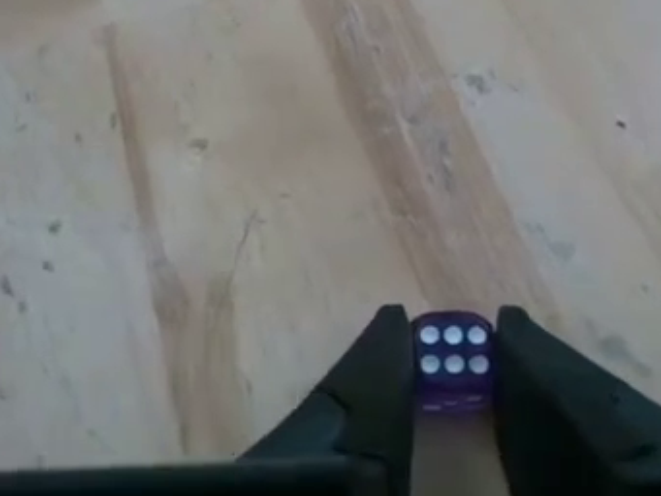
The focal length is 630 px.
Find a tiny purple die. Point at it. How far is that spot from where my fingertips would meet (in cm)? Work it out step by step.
Where the fingertips would meet: at (452, 331), depth ≈ 11.0 cm
Tiny purple die: at (452, 334), depth ≈ 9.7 cm
Ahead = object depth − fingertip depth = 9.7 − 11.0 = -1.3 cm
Right of the fingertips ≈ -0.1 cm
Down from the fingertips ≈ -0.2 cm
Straight-line distance = √(ahead² + right² + down²) = √((-1.3)² + (-0.1)² + (-0.2)²) = 1.3 cm
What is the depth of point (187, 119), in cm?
11.5
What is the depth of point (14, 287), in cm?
9.9
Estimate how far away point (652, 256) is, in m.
0.110
